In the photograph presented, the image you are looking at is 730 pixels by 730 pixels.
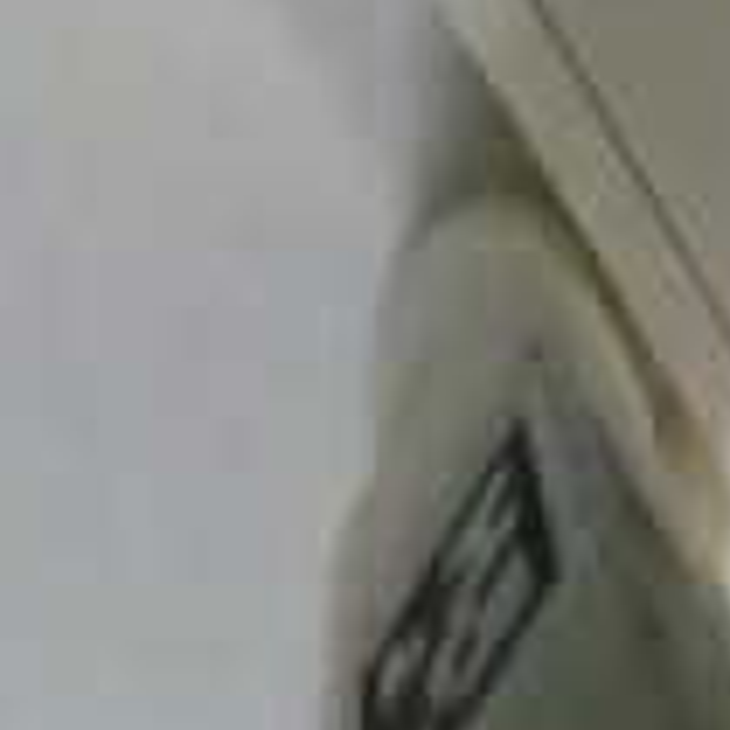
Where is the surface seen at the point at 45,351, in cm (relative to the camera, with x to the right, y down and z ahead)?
(-4.0, -0.1, 14.4)

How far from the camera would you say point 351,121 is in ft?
0.46

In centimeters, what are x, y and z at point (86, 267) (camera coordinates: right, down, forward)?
(-3.4, -0.7, 14.2)

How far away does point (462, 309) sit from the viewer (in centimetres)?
12.2

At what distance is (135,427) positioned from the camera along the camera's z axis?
146mm

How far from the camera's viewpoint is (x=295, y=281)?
143 mm

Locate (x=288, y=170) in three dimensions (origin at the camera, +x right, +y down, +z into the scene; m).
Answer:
(-0.010, -0.014, 0.140)

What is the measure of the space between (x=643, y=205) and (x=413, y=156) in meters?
0.03

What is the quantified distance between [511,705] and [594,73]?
5.0 centimetres

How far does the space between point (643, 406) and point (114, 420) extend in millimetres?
68

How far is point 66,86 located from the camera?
0.14m

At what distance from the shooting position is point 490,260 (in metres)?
0.13

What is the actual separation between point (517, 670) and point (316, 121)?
0.231 feet

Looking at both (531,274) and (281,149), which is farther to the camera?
(281,149)

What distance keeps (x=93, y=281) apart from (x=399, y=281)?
1.50 inches

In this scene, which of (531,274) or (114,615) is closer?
(531,274)

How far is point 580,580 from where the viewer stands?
0.08 m

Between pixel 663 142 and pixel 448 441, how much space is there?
31 mm

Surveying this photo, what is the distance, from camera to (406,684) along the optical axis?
3.56 inches

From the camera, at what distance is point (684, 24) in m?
0.11
